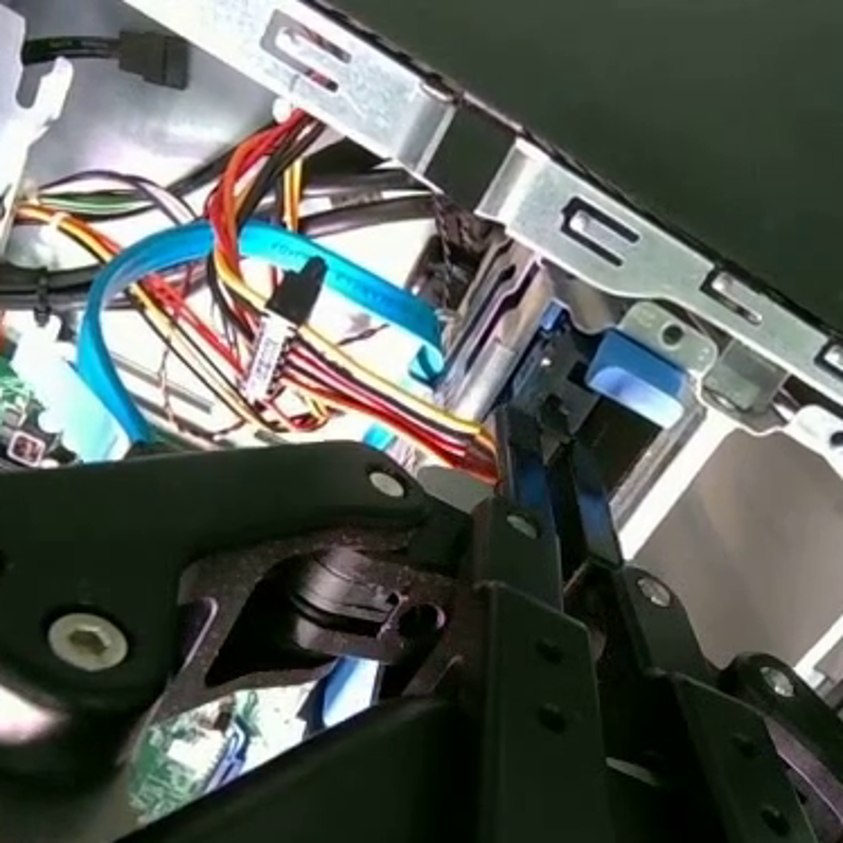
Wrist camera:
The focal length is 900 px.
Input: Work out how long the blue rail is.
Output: It's 16 mm long.
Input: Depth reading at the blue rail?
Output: Around 147 mm.
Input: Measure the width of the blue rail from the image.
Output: Best guess: 10 mm.
